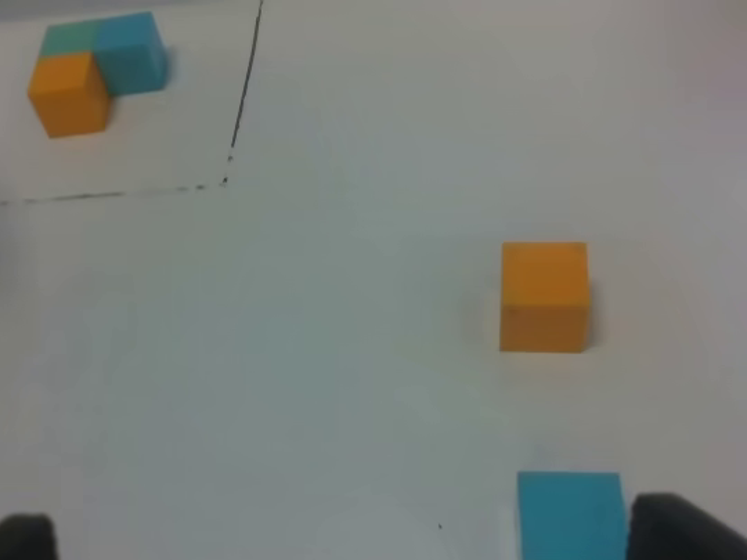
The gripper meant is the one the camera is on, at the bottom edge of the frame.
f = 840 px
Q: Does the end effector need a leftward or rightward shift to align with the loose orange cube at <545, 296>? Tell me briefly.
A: Right for the loose orange cube at <545, 296>.
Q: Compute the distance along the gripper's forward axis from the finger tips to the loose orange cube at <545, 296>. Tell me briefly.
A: Around 25.0 cm to go.
